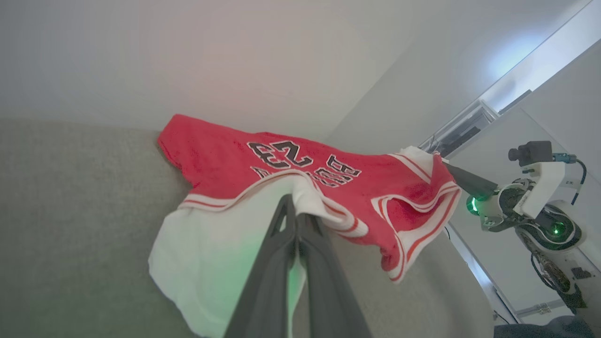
Q: how far apart the spot at pixel (86, 295) and the spot at pixel (104, 153)
A. 73 cm B. 14 cm C. 24 cm D. 42 cm
A: B
Q: I'd like to know the distance between the spot at pixel (158, 217) and the spot at pixel (123, 298).
A. 2 cm B. 4 cm C. 7 cm
A: C
Q: From this vantage point, how far off is the spot at pixel (86, 295)?
A. 7 cm B. 10 cm C. 15 cm
A: C
Q: Which one is farther, camera-wise: the spot at pixel (158, 217) or the spot at pixel (123, 298)?
A. the spot at pixel (123, 298) B. the spot at pixel (158, 217)
A: B
Q: Measure the spot at pixel (99, 210) to the spot at pixel (65, 300), straight line.
A. 15 cm B. 7 cm
A: B
Q: Let me know the depth of the spot at pixel (104, 153).
A. 45 cm B. 6 cm C. 23 cm D. 11 cm
A: C
Q: Which has the lower depth value, the spot at pixel (140, 279) or the spot at pixel (65, 300)?
A. the spot at pixel (140, 279) B. the spot at pixel (65, 300)
A: B
Q: Give the depth of the spot at pixel (99, 210) relative to the camera.
A. 4 cm B. 7 cm C. 19 cm D. 11 cm
A: C
